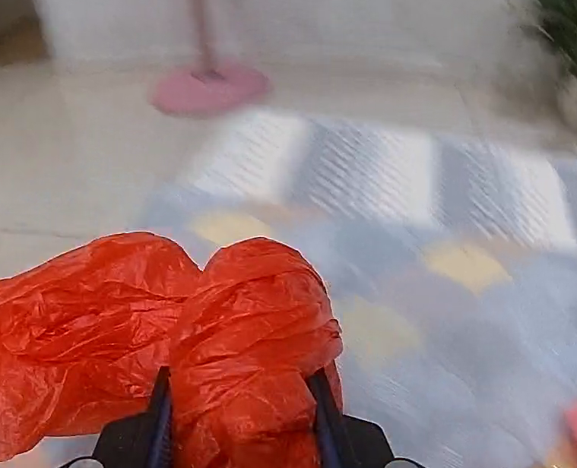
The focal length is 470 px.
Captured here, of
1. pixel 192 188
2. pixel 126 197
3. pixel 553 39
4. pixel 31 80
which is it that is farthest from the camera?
pixel 31 80

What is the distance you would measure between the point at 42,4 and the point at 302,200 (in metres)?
1.70

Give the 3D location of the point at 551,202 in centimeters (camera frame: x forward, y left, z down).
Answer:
(35.7, -22.6, -3.1)

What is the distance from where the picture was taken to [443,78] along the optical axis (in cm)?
149.4

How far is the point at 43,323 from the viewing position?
0.12 m

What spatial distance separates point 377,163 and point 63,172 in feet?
3.26

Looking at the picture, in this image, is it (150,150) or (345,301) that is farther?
(150,150)

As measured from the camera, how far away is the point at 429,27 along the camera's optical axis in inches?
54.66

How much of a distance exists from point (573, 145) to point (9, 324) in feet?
4.90

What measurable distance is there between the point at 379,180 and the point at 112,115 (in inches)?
47.02

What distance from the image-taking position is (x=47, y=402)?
4.18 inches

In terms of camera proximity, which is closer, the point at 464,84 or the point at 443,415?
the point at 443,415

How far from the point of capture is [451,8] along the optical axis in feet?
4.36

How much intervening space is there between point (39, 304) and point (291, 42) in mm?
1542

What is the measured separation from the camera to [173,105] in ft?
4.33

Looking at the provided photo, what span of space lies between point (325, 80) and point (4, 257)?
1.09 metres

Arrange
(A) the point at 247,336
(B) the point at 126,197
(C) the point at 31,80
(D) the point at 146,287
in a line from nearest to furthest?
(A) the point at 247,336, (D) the point at 146,287, (B) the point at 126,197, (C) the point at 31,80

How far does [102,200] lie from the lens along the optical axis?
101.9 cm

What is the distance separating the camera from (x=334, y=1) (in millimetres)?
1386

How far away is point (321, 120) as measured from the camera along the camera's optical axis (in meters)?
0.45

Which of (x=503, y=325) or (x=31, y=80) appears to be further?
(x=31, y=80)

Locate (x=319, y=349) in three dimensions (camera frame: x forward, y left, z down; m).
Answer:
(0.109, -0.008, 0.027)

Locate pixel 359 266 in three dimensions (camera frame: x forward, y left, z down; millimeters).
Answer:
(294, -45, 20)
